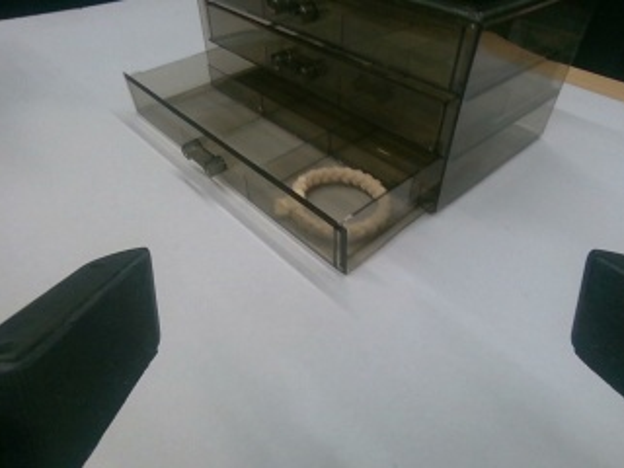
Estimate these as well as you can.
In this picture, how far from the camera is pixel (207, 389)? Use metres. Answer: About 0.163 m
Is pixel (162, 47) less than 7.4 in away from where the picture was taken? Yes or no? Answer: No
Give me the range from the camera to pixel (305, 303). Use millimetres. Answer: About 195 mm
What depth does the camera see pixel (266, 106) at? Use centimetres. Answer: About 31.0 cm
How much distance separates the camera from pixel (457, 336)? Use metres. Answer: About 0.183 m
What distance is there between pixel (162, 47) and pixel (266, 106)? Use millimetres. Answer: About 201 mm
